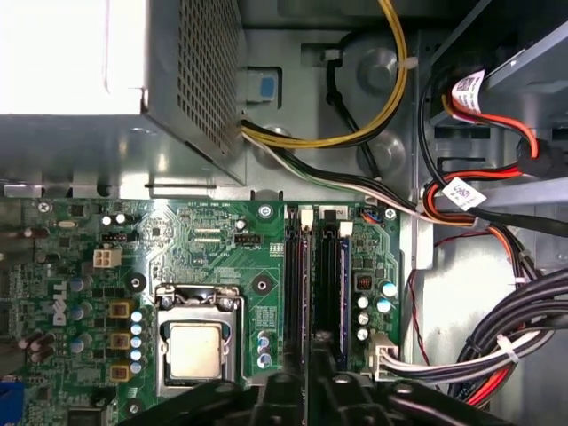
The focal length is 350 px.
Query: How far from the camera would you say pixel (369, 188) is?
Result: Around 20.1cm
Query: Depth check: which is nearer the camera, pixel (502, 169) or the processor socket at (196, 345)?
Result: Pixel (502, 169)
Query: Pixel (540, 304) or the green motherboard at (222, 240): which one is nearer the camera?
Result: Pixel (540, 304)
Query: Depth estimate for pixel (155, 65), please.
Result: Around 7.0cm
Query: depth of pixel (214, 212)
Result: Around 20.8cm
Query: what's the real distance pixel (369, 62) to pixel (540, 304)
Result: Around 15.9cm
